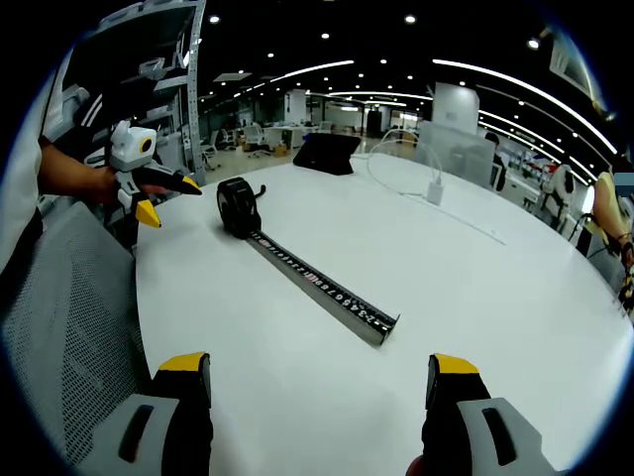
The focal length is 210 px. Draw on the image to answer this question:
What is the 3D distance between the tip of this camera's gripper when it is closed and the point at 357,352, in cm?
5.4

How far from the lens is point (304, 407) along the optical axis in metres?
0.12

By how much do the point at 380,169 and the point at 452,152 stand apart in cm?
66.3

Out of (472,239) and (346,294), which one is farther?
(472,239)

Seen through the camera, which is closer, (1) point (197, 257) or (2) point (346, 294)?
(2) point (346, 294)

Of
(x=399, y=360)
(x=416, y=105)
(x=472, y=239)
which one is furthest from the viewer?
(x=416, y=105)

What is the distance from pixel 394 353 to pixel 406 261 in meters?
0.14

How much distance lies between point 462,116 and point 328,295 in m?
6.15

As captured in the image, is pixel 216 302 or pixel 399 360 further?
pixel 216 302

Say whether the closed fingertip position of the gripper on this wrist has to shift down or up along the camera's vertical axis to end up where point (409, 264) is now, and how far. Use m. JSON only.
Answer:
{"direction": "up", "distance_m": 0.046}

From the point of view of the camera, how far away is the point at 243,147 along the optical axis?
14.431ft

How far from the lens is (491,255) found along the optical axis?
0.29 metres

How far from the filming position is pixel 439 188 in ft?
1.43

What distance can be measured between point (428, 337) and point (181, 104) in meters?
1.63

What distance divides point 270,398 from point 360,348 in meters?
0.09

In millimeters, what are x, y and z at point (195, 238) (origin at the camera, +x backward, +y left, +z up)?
(-306, 208, 24)

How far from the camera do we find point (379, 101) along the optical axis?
4.69 m

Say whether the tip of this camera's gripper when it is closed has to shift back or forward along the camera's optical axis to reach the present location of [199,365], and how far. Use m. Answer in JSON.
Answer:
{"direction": "back", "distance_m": 0.043}

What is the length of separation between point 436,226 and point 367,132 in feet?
18.81

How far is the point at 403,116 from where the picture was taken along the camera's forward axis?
180.35 inches

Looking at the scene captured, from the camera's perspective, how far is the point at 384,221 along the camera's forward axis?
360 millimetres

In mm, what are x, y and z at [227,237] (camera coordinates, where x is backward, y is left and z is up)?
(-308, 146, 24)

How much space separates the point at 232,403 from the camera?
0.12 meters

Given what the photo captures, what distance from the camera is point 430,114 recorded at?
4359 millimetres

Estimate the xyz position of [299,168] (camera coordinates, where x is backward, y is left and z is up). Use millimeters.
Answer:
(-651, 66, 279)

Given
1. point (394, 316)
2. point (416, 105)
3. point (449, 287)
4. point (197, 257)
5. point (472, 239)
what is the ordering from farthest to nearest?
point (416, 105), point (472, 239), point (197, 257), point (449, 287), point (394, 316)

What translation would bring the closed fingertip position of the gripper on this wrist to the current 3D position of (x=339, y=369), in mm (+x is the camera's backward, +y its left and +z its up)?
(-27, -12, -34)
